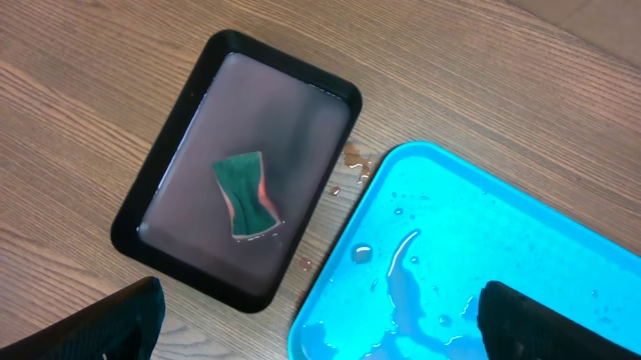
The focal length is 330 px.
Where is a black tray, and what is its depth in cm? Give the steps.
Position in the image: (227, 43)
Endpoints: (183, 281), (289, 56)
Span in the image = √((289 - 183)² + (281 - 56)²) = 249 px
Actual span ≈ 28.6 cm
Depth = focal length · actual span / span in the image = 330 · 28.6 / 249 = 37.9 cm
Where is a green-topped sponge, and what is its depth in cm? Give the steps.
Position in the image: (238, 170)
Endpoints: (235, 155), (258, 234)
Span in the image = √((258 - 235)² + (234 - 155)²) = 82 px
Actual span ≈ 9.0 cm
Depth = focal length · actual span / span in the image = 330 · 9.0 / 82 = 36.2 cm
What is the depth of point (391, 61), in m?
0.40
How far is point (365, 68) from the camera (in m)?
0.40
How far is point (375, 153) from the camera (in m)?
0.39
